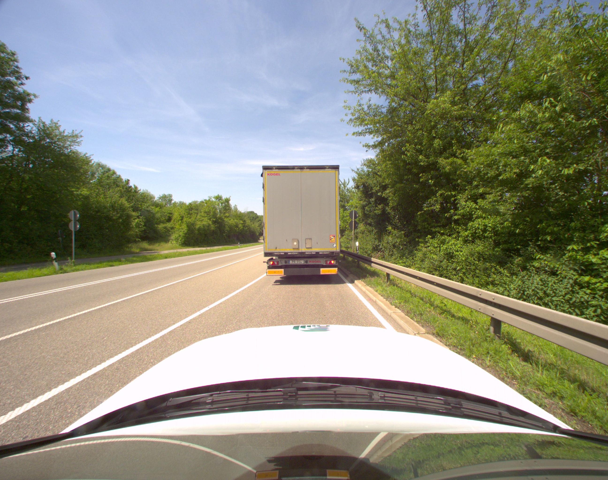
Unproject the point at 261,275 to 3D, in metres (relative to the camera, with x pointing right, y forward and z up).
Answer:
(-1.96, 9.60, -1.54)

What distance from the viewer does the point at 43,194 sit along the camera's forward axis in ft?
62.7

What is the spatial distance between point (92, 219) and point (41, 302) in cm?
2417

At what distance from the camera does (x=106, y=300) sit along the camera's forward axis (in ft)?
19.1

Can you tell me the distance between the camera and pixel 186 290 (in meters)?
6.94

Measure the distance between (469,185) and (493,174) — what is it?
3.10 meters

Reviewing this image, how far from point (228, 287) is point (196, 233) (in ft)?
141

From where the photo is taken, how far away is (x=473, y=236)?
698 centimetres

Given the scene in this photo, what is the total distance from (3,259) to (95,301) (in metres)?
17.7

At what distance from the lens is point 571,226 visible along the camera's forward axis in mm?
5154

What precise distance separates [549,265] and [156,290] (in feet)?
31.8

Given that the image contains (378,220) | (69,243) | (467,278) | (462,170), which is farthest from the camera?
(69,243)

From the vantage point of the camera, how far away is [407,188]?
418 inches

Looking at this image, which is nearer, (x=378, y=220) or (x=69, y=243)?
(x=378, y=220)

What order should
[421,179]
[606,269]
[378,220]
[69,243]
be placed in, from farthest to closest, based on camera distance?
[69,243] > [378,220] > [421,179] > [606,269]

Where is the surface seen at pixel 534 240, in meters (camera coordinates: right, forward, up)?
(5.51, 5.54, -0.04)

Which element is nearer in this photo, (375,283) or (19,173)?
(375,283)

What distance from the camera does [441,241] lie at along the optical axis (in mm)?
8182

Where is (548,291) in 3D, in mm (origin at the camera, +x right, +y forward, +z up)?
(4385, 4148, -947)

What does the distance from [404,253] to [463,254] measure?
433 cm

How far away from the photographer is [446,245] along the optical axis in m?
7.69

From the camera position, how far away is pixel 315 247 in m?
7.62

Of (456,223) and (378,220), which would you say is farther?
(378,220)
